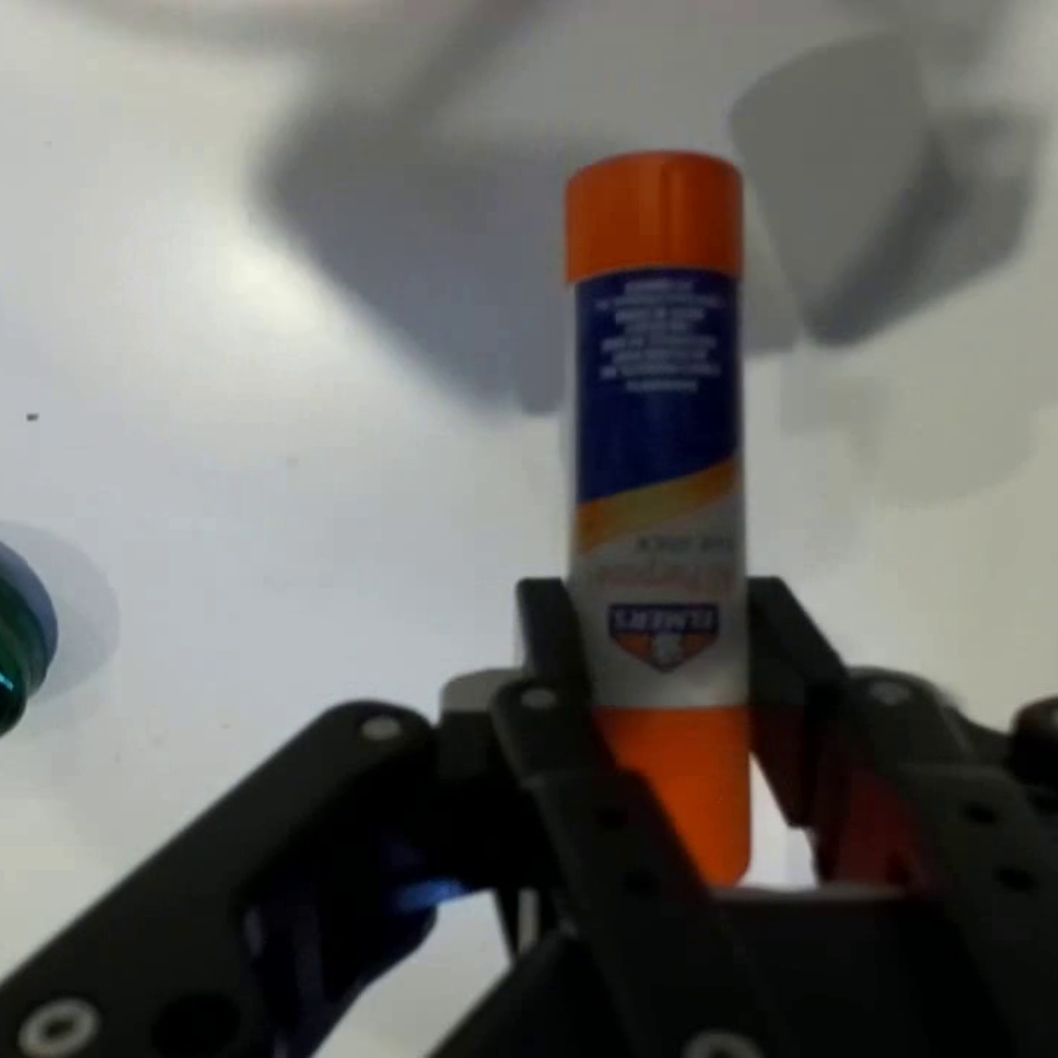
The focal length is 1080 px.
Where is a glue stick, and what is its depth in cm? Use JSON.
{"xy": [657, 203], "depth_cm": 15.5}
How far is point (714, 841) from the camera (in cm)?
15.3
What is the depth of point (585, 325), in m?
0.161
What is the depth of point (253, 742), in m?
0.281
